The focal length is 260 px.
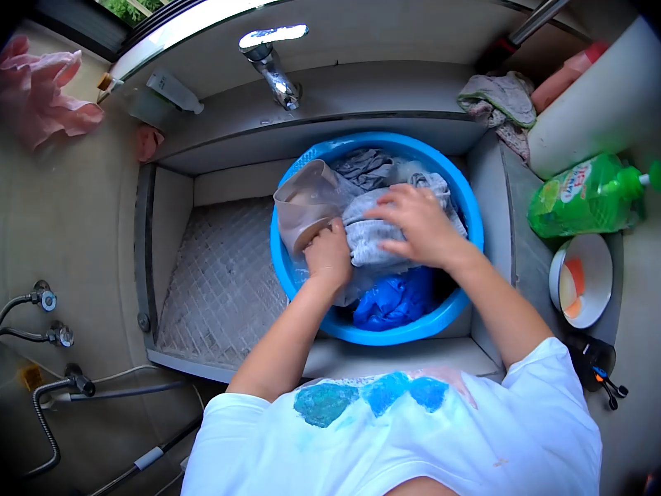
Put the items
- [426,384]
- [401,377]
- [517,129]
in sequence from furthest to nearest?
[517,129] → [401,377] → [426,384]

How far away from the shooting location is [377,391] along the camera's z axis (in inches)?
9.84

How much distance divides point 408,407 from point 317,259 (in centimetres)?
27.7

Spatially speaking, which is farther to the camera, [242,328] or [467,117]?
[242,328]

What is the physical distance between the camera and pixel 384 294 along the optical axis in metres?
0.42

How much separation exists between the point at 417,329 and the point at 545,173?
0.36 meters

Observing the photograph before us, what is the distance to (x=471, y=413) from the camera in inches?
6.92

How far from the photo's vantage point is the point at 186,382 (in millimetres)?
576

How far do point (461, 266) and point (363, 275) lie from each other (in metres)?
0.19

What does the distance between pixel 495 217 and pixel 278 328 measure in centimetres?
42.8

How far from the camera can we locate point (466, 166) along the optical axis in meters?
0.54

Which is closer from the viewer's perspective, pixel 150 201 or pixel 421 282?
pixel 421 282

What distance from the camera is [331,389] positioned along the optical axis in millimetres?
254

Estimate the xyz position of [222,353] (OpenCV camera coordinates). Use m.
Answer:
(-0.215, 0.206, 0.440)

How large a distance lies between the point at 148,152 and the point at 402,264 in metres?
0.62

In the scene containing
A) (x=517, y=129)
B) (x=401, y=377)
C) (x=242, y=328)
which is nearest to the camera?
(x=401, y=377)

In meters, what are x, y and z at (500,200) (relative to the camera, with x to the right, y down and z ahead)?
(0.302, -0.087, 0.376)

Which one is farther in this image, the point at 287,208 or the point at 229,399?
the point at 287,208

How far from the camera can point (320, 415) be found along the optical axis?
8.26 inches

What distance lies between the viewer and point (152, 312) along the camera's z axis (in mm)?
476

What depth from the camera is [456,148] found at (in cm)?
52.2

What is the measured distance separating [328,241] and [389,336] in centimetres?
19.5

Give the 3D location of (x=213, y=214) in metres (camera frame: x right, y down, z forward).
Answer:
(-0.307, -0.089, 0.616)
